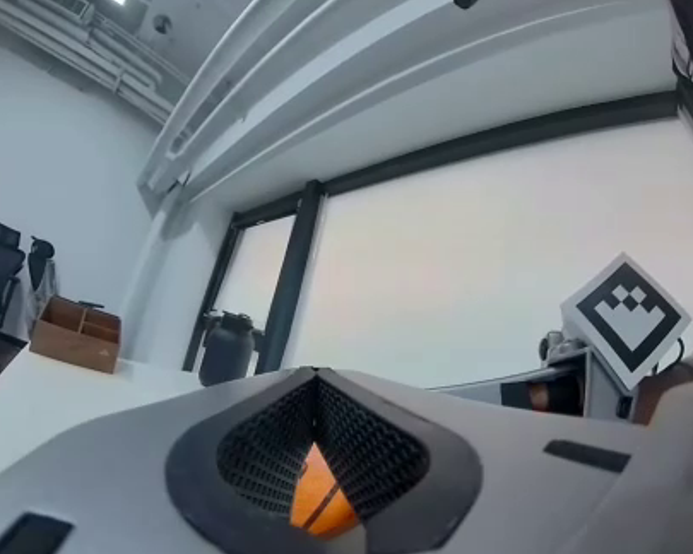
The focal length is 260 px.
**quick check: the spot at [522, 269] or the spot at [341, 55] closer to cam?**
The spot at [522, 269]

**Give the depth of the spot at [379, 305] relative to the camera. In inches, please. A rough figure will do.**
40 inches

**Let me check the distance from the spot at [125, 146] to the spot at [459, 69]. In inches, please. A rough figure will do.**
124 inches

